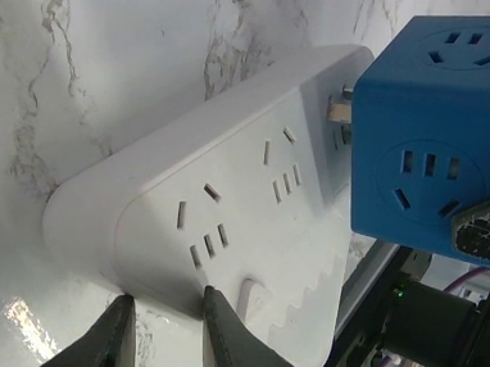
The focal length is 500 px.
Which horizontal direction in the image must a gripper holding the white power strip at pixel x=228, y=200 go to deliver it to the blue cube socket at pixel x=464, y=104, left or right?
right
If the blue cube socket at pixel x=464, y=104 should be pushed toward the white power strip at pixel x=228, y=200, do the fingers go on its left or right side in the camera image?
right
